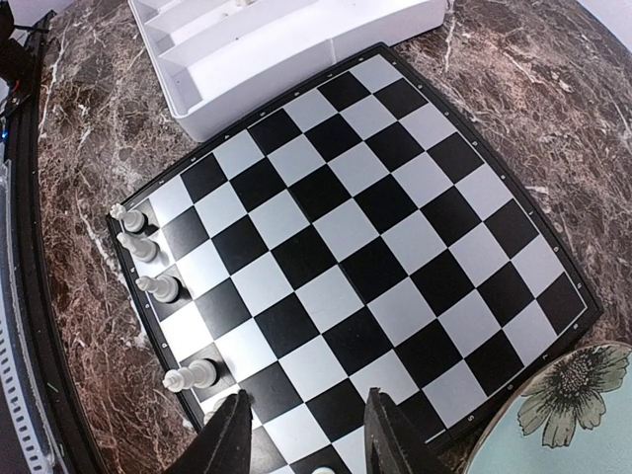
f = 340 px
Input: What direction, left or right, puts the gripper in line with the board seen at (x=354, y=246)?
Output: right
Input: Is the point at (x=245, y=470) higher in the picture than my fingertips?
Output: no
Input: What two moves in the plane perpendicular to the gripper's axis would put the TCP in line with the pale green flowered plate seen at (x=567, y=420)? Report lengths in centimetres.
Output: right 18.0cm / down 9.7cm
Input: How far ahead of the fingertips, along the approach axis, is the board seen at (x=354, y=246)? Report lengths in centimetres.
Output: 12.8cm
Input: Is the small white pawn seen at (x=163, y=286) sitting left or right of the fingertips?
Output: left
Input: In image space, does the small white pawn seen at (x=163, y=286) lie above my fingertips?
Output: yes
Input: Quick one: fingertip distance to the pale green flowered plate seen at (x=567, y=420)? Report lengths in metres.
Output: 0.207m
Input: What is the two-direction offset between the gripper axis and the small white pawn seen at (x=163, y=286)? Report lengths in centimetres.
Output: left 9.7cm / down 3.4cm
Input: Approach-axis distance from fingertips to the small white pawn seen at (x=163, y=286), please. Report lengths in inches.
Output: 4.5in
